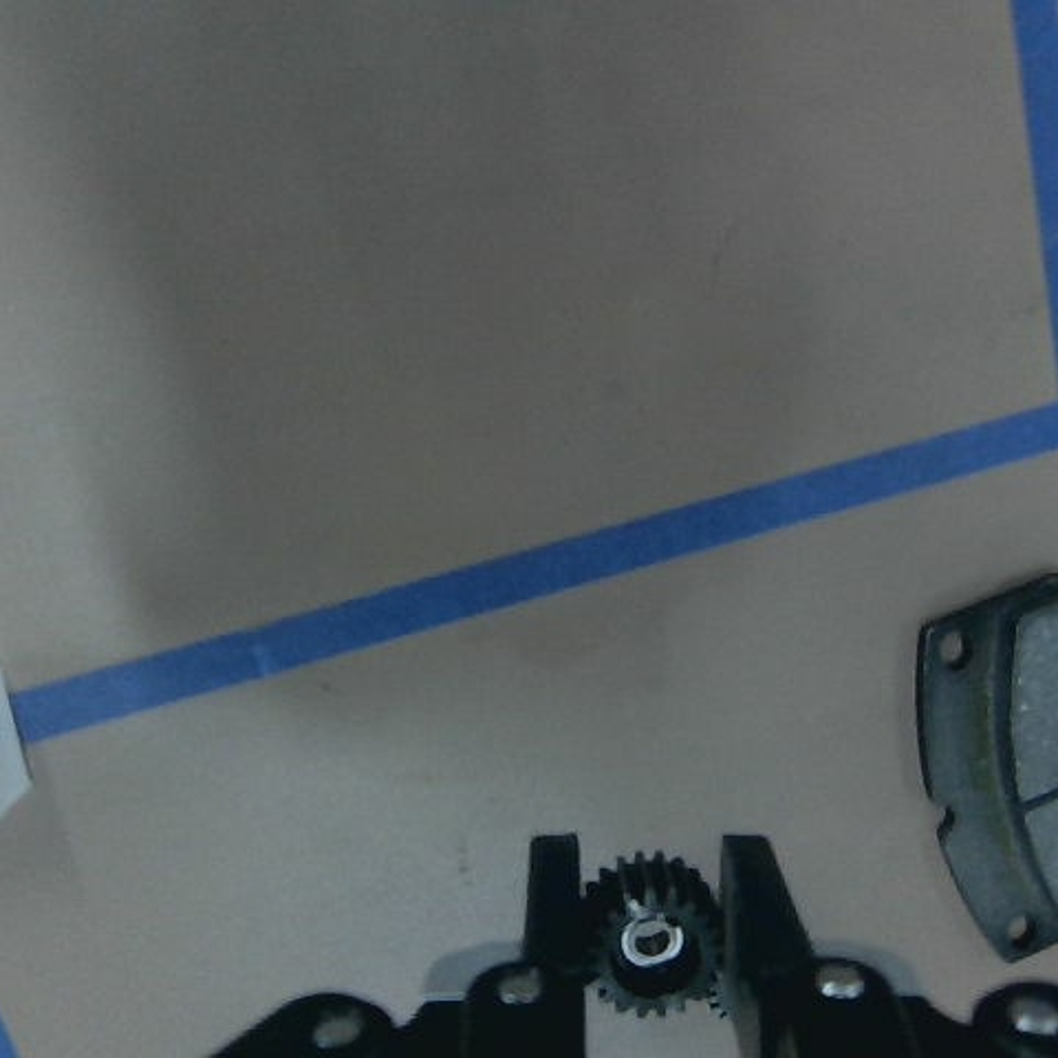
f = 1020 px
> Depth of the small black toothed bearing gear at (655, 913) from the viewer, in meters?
It's about 0.144 meters away.
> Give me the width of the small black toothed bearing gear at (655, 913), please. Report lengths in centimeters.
It measures about 1.8 centimeters.
